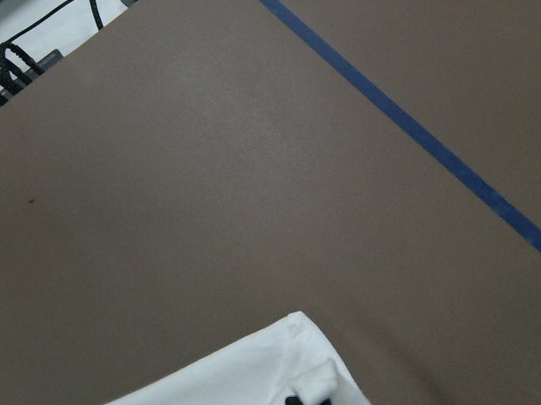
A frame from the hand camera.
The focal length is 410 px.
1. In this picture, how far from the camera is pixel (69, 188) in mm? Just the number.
273
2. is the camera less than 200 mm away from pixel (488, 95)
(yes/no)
no
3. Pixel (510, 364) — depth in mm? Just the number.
211
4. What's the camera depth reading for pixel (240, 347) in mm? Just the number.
227
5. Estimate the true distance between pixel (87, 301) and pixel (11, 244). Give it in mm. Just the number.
68
